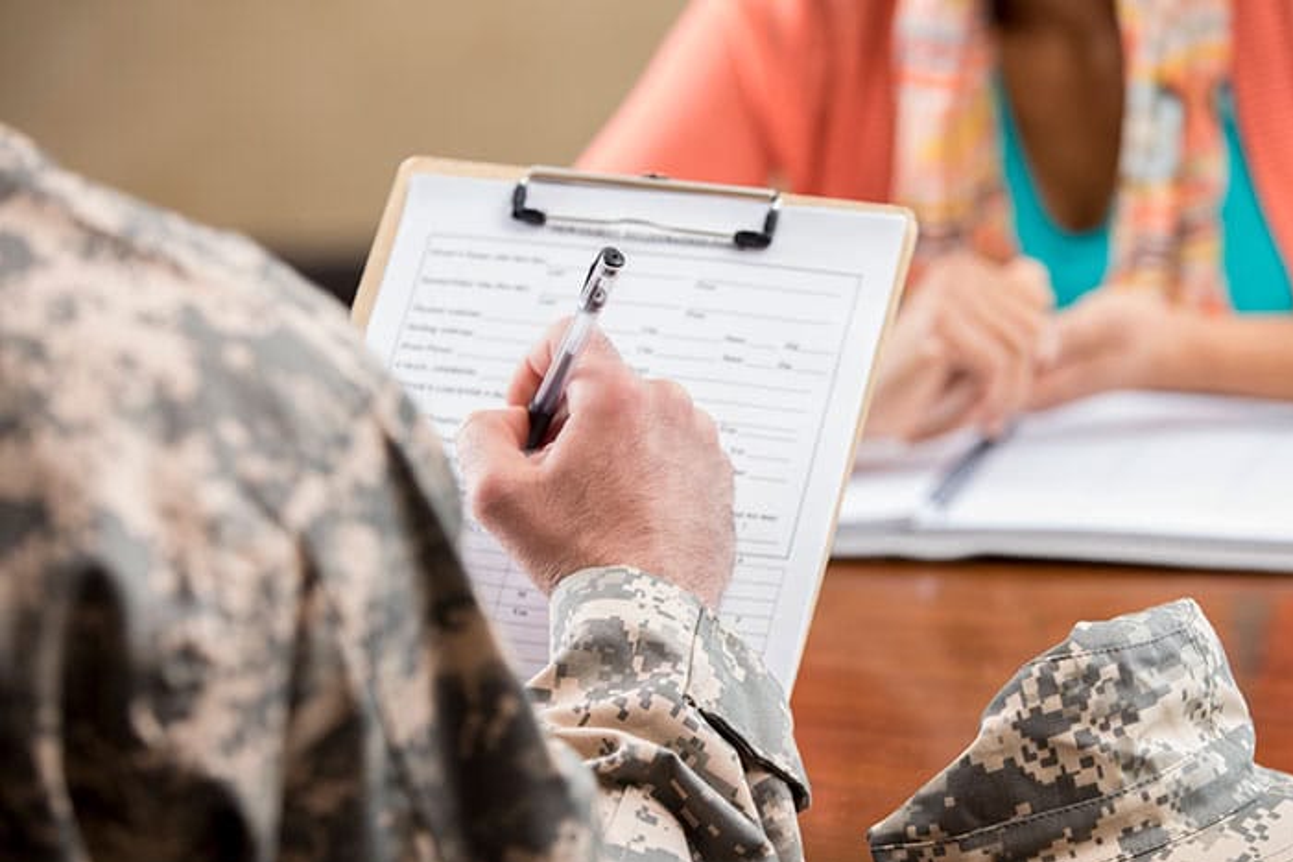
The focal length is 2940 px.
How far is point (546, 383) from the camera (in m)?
1.26
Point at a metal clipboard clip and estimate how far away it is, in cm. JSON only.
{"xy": [639, 220], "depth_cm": 141.7}
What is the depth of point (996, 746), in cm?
114.6
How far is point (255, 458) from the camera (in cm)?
86.5
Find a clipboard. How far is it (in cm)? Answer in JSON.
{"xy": [668, 318], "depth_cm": 138.2}
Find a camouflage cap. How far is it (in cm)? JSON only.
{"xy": [1129, 800], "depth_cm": 114.5}
